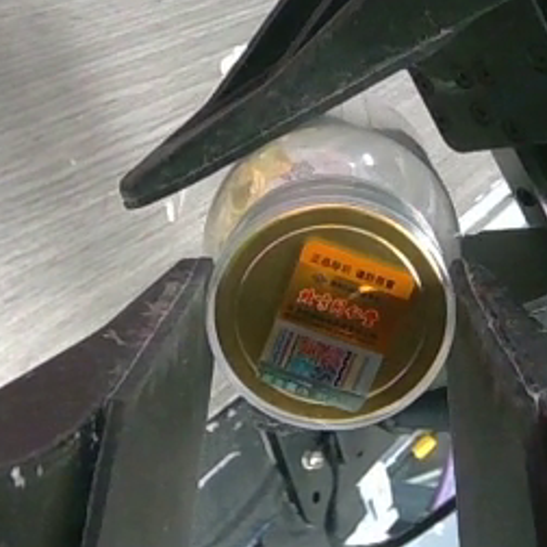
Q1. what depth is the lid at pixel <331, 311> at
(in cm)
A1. 13.5

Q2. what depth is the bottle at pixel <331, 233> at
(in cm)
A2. 13.3

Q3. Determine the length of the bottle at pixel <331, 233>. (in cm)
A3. 5.7

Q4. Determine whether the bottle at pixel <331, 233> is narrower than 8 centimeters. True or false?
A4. true

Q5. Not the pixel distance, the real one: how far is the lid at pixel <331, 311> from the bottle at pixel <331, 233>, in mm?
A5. 13

